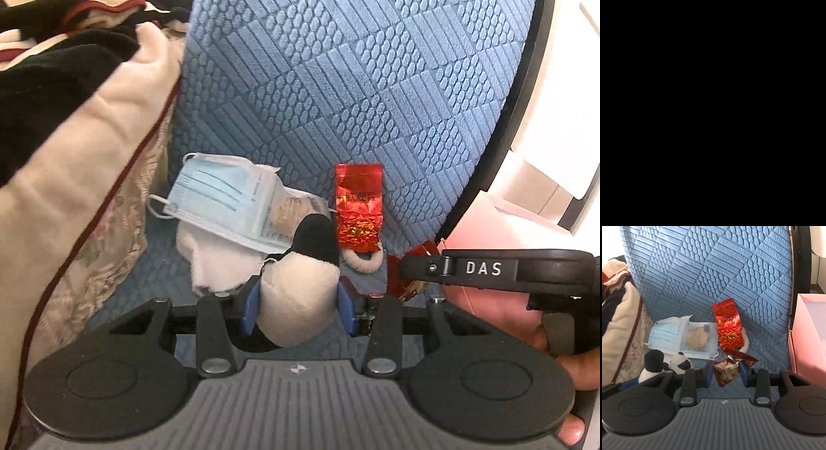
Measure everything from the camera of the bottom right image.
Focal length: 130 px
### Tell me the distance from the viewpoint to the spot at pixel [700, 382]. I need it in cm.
8.8 centimetres

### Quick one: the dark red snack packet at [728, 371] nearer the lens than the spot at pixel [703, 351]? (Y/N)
Y

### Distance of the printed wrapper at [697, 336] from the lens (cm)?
28.5 centimetres

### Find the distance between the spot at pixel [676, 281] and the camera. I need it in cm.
24.9 centimetres

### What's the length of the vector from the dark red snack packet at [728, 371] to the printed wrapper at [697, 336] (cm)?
15.7 centimetres

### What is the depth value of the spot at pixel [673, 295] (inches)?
11.0 inches

